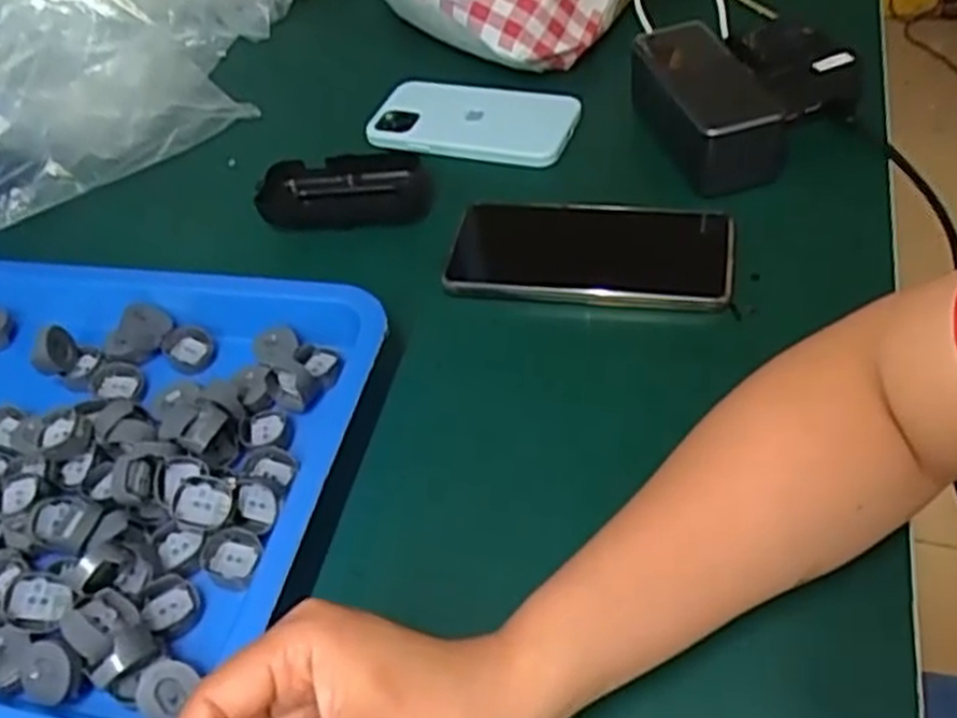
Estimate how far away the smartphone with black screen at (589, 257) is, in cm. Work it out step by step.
Edges: (452, 246), (733, 264)
Actual size across the view ~ 16.9 cm
Apparent size = sqrt((733 - 452)**2 + (264 - 246)**2) = 282 px
Focal length ~ 840 px
Distance = focal length * actual size / apparent size = 840 * 16.9 / 282 = 50.3 cm
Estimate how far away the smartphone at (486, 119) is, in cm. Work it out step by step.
Edges: (373, 114), (572, 133)
Actual size across the view ~ 14.5 cm
Apparent size = sqrt((572 - 373)**2 + (133 - 114)**2) = 200 px
Distance = focal length * actual size / apparent size = 840 * 14.5 / 200 = 60.9 cm
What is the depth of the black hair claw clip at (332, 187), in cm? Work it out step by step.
Edges: (254, 199), (432, 185)
Actual size across the view ~ 12.1 cm
Apparent size = sqrt((432 - 254)**2 + (199 - 185)**2) = 179 px
Distance = focal length * actual size / apparent size = 840 * 12.1 / 179 = 56.8 cm
